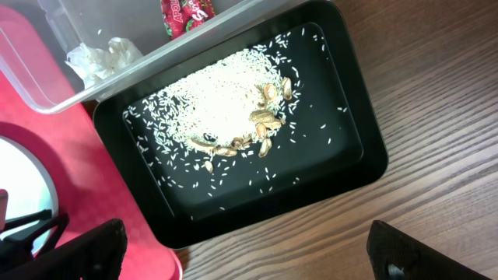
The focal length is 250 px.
(1) Teleop check — nudging the hand 10 cm forward, would it still be short of the black tray @ x=334, y=167? Return JSON.
Solution: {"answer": true}
(2) Teleop check — nudging the hand 9 cm forward, would it still be short of the red wrapper @ x=185, y=12? Return JSON.
Solution: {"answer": true}
(3) Is the target, the red wrapper @ x=185, y=12, left or right of where the fingers are? Return JSON.
Solution: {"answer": "left"}
(4) vertical distance from gripper axis to the red wrapper @ x=185, y=12 (end-effector frame) (centimeters)? Return JSON. Count down as positive.
Solution: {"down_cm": -8.2}
(5) How far across, left or right, is the black tray @ x=334, y=167 from the jaws (centimeters)? Return JSON. Positive means right.
Solution: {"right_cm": 10.2}
